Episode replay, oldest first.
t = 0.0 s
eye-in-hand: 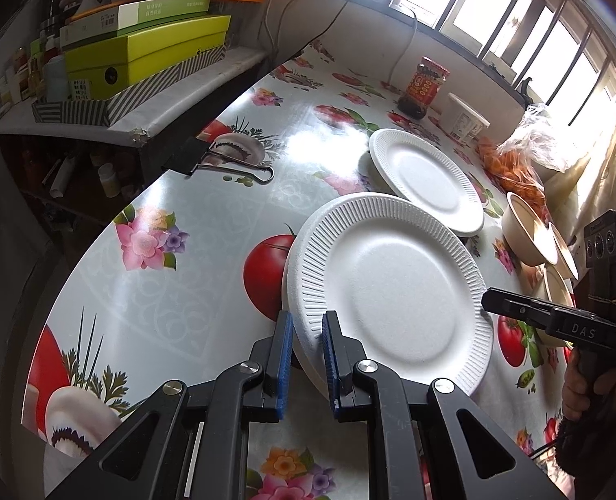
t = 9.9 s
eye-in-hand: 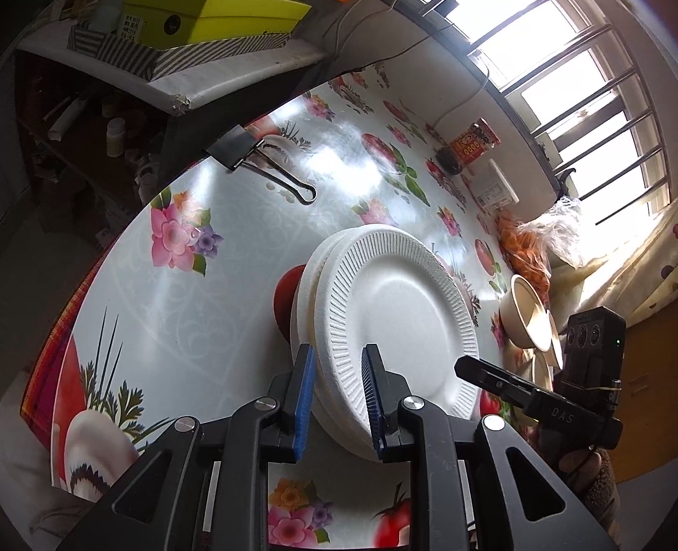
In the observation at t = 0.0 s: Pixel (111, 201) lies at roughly 442 mm from the camera.
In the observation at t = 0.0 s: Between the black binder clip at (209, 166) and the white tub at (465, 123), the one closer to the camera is the black binder clip.
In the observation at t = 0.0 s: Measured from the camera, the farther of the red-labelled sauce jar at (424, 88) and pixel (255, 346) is the red-labelled sauce jar at (424, 88).
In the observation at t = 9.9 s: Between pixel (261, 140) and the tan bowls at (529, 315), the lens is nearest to pixel (261, 140).
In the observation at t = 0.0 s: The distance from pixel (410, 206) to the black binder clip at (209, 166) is 176 mm.
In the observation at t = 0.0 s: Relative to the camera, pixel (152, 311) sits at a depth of 120 mm.
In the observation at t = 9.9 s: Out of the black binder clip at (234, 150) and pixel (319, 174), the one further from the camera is pixel (319, 174).
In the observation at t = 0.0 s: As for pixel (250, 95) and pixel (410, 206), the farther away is pixel (250, 95).
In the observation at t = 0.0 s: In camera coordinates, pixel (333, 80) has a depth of 430 mm.
